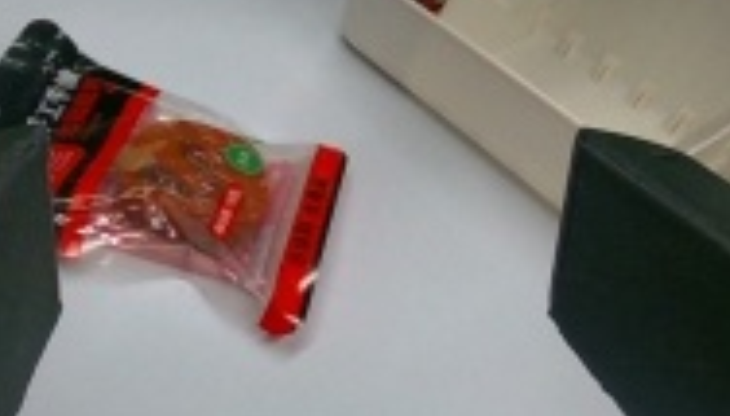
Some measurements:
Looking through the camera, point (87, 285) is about 30 cm away.
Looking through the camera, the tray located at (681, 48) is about 48 cm away.
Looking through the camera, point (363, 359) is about 32 cm away.
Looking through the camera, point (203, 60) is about 42 cm away.
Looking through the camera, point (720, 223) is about 9 cm away.
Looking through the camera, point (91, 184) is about 31 cm away.
